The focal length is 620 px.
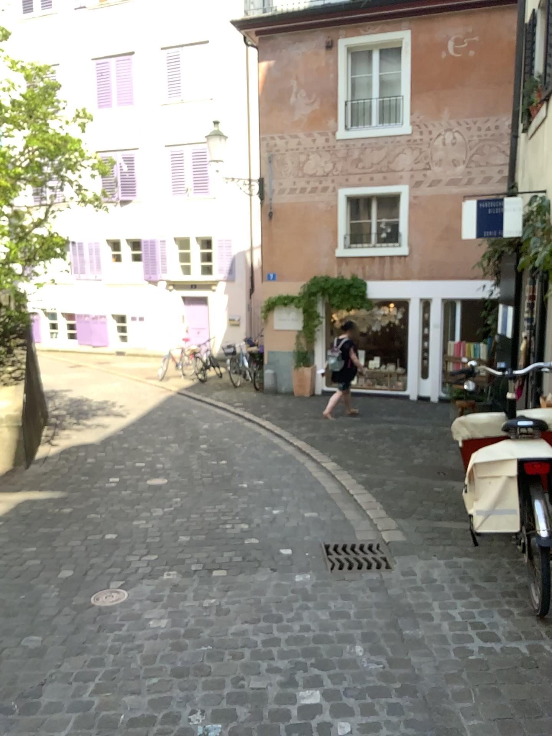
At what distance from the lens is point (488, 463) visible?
279cm

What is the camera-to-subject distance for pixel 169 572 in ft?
11.7

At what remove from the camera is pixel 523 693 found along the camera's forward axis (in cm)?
232

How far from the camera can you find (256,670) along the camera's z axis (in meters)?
2.54

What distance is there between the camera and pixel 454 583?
3293mm

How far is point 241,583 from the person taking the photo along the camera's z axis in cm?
340

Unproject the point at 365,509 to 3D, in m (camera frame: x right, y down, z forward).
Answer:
(0.67, 1.09, 4.71)

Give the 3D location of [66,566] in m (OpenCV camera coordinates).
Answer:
(-1.27, 1.21, 3.71)

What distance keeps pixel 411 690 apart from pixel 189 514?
8.37 feet

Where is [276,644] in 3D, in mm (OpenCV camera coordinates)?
(-5, 1235, 2740)

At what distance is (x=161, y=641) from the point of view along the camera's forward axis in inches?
110

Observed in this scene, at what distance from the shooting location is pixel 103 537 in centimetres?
418

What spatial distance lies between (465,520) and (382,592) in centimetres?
124

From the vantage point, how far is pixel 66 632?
115 inches

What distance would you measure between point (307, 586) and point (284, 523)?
1.07 meters
